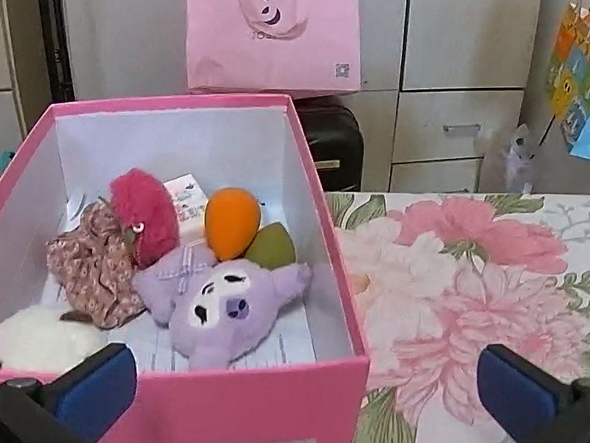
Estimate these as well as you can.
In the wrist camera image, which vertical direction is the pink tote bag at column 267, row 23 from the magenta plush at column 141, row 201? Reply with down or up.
up
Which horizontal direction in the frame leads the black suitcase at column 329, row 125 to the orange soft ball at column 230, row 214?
left
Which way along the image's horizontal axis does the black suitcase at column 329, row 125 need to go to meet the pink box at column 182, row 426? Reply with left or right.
left
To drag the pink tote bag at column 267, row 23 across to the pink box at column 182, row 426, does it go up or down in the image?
down
